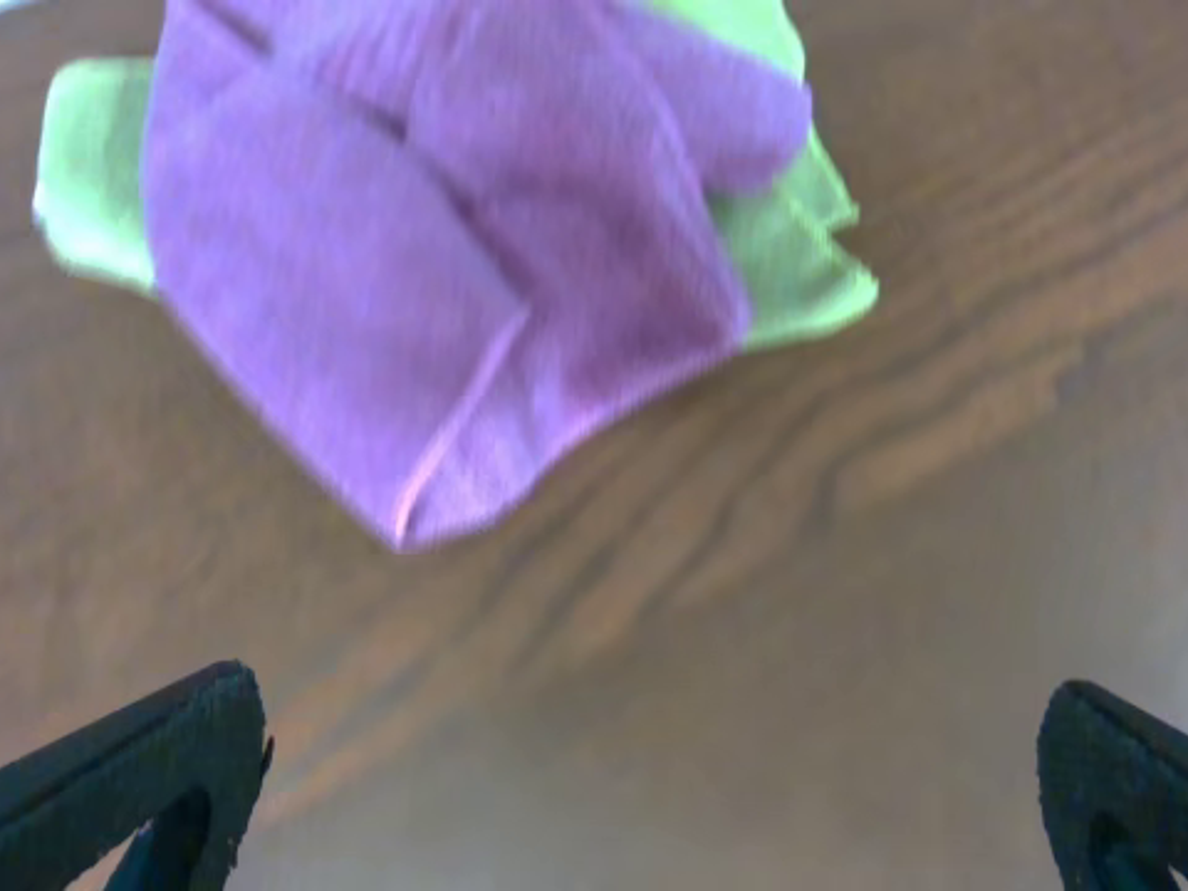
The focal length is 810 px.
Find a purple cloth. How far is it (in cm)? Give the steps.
Pixel: (431, 162)
Endpoints: (159, 274), (736, 274)
Apparent size = 736 - 159 = 577 px
Actual size: about 18.5 cm
Depth = focal length * actual size / apparent size = 810 * 18.5 / 577 = 26.0 cm
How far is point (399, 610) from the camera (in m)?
0.274
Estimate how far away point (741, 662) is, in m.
0.273
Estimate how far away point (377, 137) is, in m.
0.264
